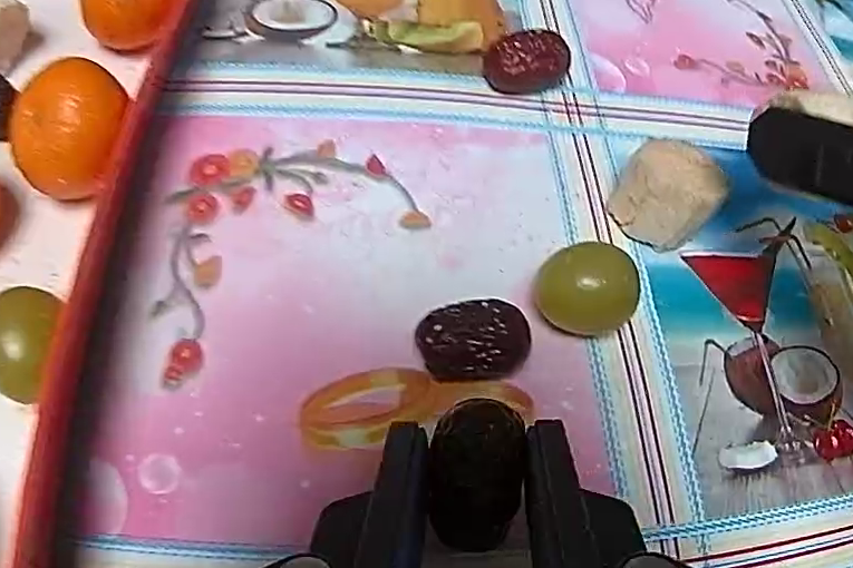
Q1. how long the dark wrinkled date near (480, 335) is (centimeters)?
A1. Approx. 2.6 centimetres.

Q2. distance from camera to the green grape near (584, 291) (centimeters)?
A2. Approx. 16.4 centimetres.

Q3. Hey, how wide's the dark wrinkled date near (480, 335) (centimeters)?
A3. Approx. 1.8 centimetres.

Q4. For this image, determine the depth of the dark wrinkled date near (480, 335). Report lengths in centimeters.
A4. Approx. 15.5 centimetres.

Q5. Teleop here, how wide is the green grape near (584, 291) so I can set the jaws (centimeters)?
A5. Approx. 2.6 centimetres.

